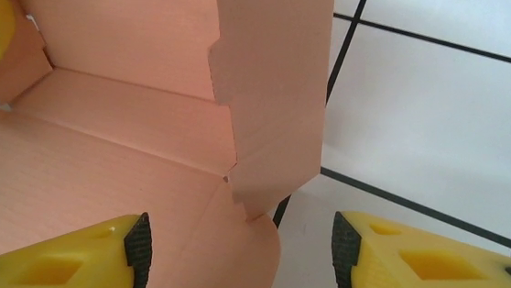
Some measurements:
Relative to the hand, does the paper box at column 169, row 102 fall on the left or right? left
